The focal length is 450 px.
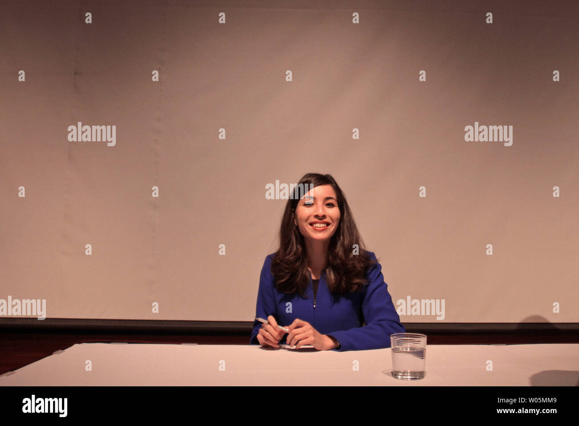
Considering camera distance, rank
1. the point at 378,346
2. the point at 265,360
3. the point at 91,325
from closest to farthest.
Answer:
1. the point at 265,360
2. the point at 378,346
3. the point at 91,325

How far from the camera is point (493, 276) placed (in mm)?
3029

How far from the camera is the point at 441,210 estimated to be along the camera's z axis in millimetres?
3045

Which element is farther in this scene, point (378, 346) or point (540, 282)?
point (540, 282)

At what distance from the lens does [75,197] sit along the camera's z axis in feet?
10.0

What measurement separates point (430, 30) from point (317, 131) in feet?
3.39

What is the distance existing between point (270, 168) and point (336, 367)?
2112 millimetres

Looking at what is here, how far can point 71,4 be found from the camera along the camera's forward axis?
310 centimetres

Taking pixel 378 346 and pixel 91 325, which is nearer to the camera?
pixel 378 346

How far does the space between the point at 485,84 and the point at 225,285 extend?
7.28 feet

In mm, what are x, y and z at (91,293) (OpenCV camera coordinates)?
(-1315, 538, 3016)

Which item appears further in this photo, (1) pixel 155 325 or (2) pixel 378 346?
(1) pixel 155 325

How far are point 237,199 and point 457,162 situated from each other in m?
1.50

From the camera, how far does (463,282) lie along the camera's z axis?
9.93 feet

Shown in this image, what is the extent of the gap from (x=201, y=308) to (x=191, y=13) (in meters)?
2.00

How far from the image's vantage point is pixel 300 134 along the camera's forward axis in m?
3.07

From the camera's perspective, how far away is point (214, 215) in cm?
304

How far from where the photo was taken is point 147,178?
304 centimetres

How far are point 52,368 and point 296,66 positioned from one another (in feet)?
8.31

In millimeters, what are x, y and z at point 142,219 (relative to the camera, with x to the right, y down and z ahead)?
(-985, 46, 3031)

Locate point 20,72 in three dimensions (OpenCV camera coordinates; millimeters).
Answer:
(-1844, -959, 3102)

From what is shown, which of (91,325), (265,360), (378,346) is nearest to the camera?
(265,360)

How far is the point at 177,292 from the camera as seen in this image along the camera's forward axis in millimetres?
3008
